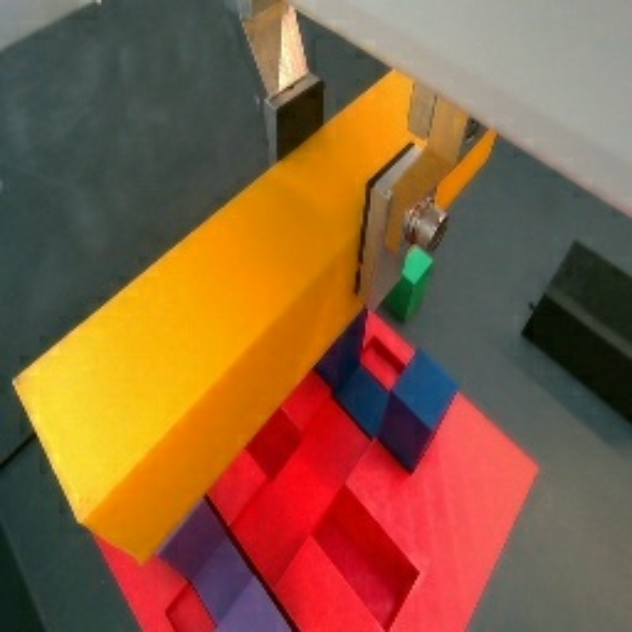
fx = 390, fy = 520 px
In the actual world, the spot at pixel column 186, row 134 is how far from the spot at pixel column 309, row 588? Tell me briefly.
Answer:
Roughly 33.2cm.
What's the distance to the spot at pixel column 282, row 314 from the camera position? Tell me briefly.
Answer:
Depth: 10.6cm.
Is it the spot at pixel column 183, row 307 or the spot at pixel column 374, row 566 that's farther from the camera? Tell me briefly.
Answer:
It's the spot at pixel column 374, row 566.
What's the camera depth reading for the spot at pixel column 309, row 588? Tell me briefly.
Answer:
Approximately 23.5cm.
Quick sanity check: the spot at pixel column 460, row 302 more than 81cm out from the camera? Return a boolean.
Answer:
False
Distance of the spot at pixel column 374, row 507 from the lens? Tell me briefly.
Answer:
Depth: 25.5cm.
